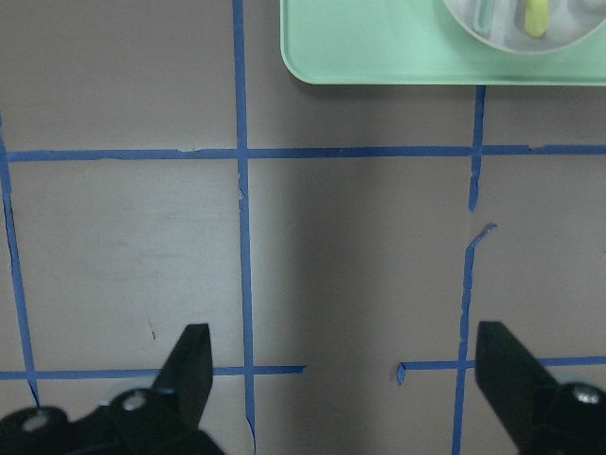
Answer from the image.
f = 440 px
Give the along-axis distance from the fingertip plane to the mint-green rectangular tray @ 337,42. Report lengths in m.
0.303
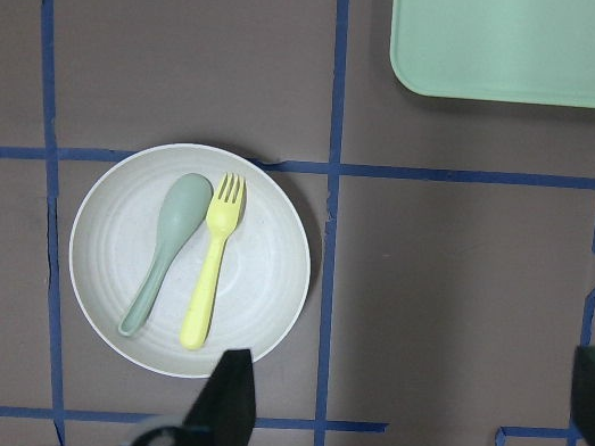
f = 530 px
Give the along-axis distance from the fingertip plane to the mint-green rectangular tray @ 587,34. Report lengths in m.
0.322
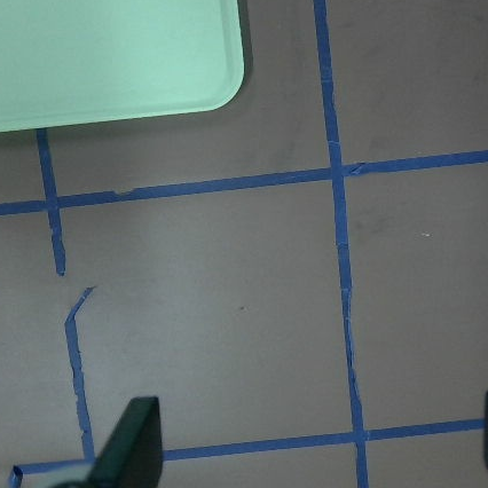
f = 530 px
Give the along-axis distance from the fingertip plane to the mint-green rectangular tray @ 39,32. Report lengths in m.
0.290
